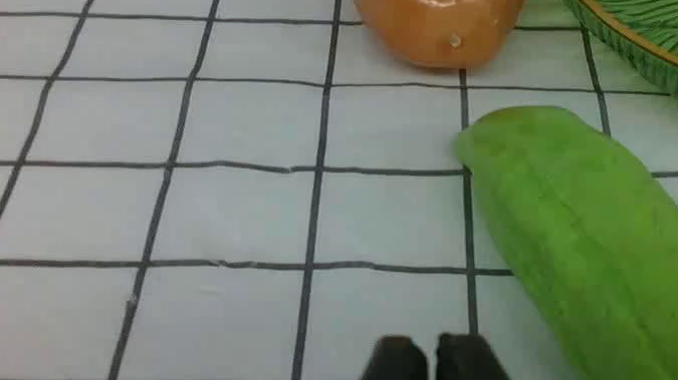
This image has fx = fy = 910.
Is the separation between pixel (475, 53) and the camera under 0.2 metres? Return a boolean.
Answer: False
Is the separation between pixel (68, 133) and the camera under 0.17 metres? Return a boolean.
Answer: False
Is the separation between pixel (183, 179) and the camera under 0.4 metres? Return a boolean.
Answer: True
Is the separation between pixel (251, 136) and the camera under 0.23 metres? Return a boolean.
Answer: False
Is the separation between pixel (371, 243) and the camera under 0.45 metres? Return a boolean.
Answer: True
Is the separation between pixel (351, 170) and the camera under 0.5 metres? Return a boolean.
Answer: True
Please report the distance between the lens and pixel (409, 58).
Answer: 0.31 metres
